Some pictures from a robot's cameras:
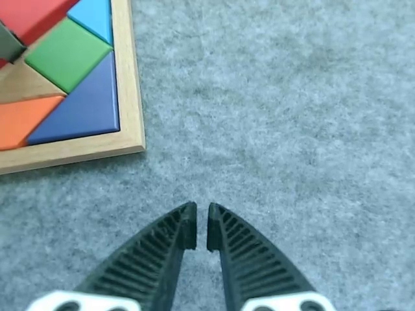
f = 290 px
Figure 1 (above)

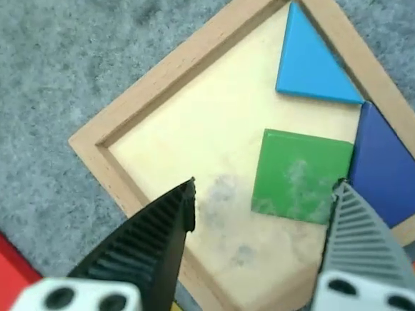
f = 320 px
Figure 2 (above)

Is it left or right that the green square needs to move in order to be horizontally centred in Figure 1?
right

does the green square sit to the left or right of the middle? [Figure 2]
right

